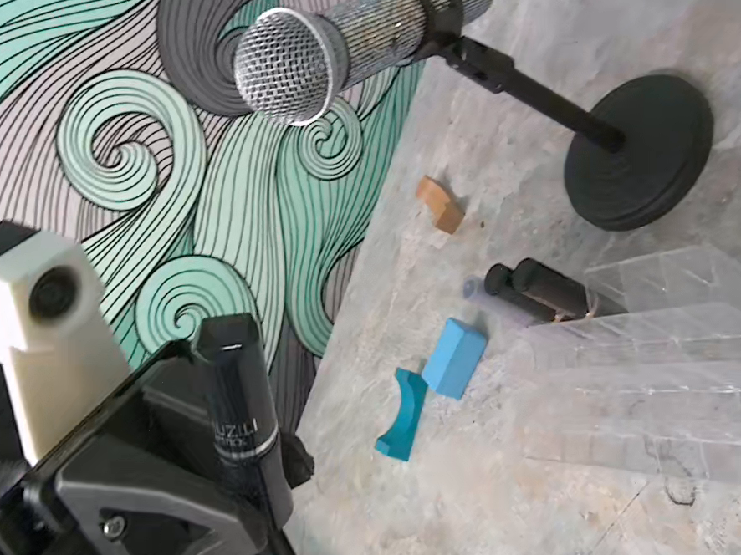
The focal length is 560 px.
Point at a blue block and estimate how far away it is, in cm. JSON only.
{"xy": [458, 352], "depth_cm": 46.9}
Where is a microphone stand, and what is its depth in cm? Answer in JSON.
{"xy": [642, 143], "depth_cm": 38.2}
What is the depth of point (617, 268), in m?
0.375
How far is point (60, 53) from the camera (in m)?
0.641
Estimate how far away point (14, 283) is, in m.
0.204
